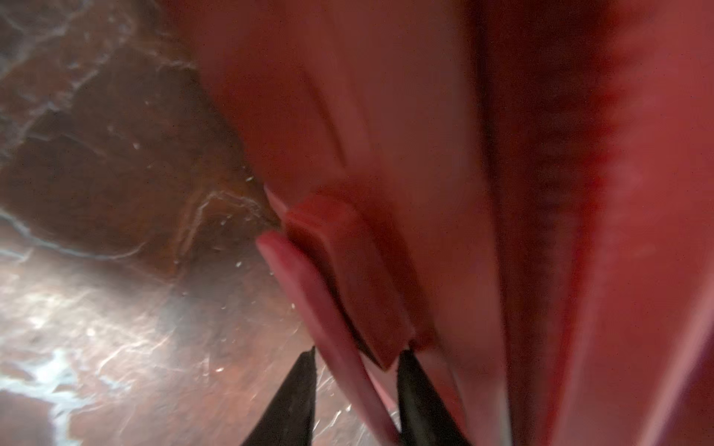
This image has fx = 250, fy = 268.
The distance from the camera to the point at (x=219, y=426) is 5.5 in.
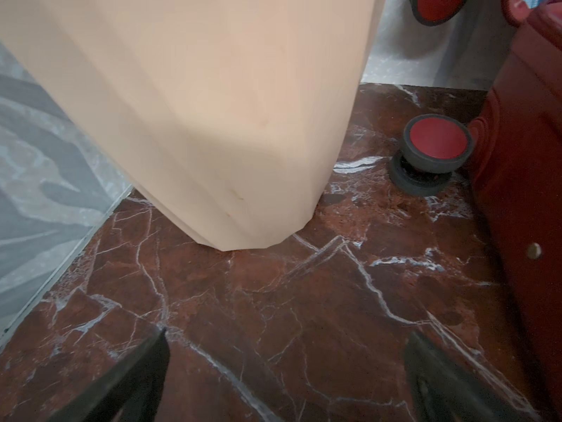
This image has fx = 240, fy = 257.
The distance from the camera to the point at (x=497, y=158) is 6.9 in.
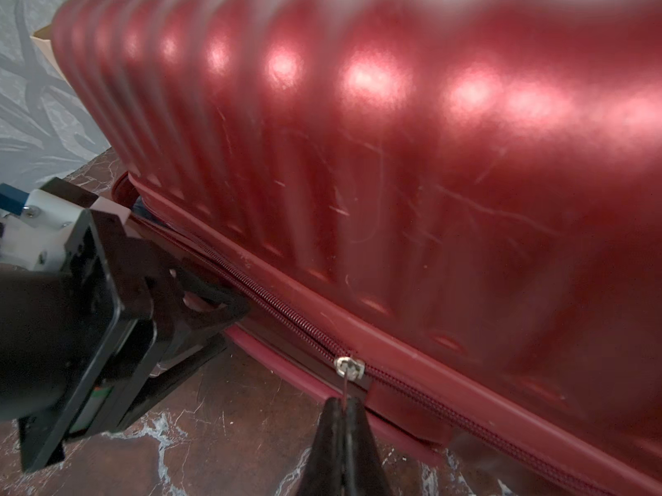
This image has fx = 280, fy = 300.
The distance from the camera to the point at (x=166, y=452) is 9.1 in.
